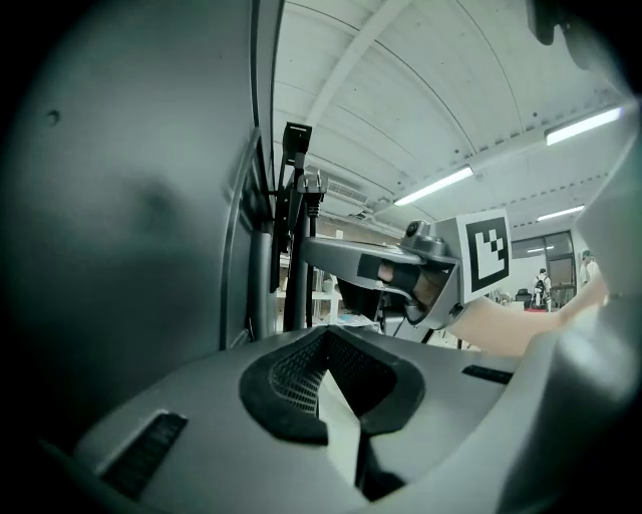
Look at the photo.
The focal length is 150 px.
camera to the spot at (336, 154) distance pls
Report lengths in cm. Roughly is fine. 185 cm
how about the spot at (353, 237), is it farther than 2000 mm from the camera Yes
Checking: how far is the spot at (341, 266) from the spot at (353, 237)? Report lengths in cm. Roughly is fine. 332 cm
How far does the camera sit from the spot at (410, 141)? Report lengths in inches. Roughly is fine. 57 in
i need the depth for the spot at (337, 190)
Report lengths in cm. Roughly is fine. 231 cm
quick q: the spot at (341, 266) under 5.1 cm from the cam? No
